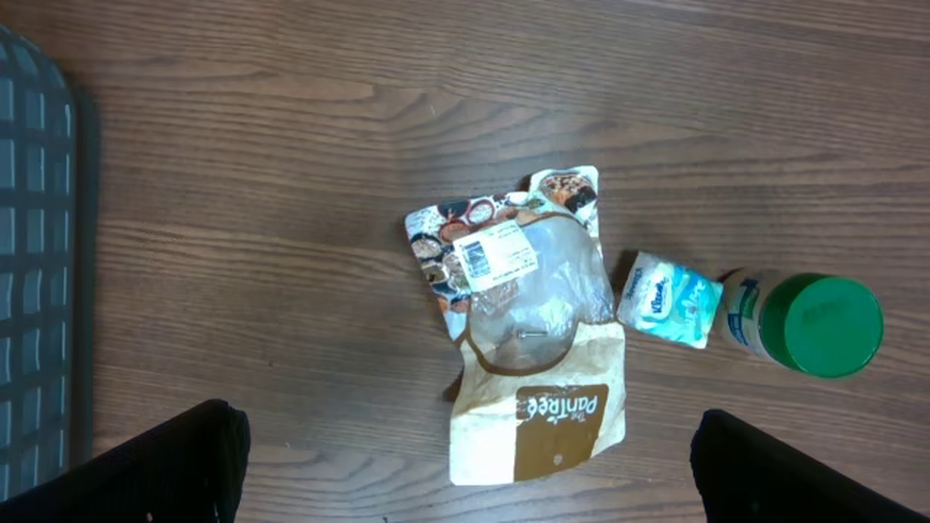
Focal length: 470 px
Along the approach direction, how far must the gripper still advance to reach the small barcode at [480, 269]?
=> about 21.0 cm
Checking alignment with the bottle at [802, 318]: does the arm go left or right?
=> right
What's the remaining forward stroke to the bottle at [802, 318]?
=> about 17.7 cm
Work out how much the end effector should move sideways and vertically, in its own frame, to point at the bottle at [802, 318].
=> right 21.1 cm / down 8.8 cm
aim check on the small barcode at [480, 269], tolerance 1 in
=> no
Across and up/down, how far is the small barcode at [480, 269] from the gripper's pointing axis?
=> right 0.9 cm / down 7.1 cm
